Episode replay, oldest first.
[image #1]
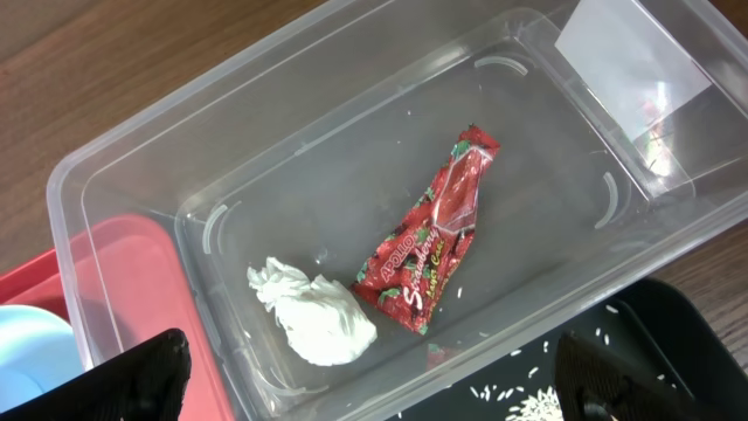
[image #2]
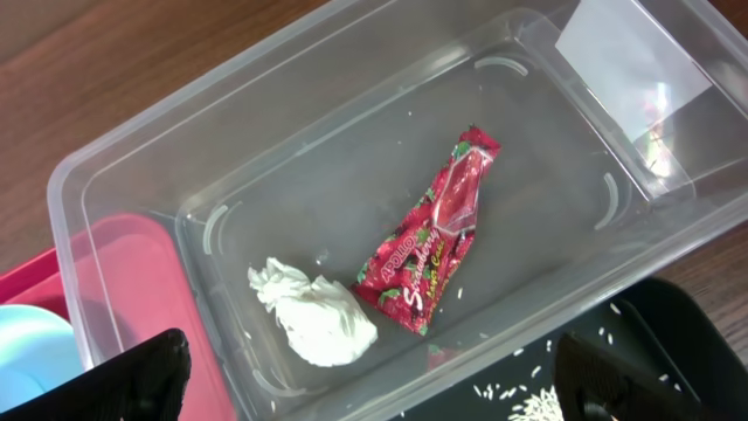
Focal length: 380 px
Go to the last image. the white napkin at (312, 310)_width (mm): 42
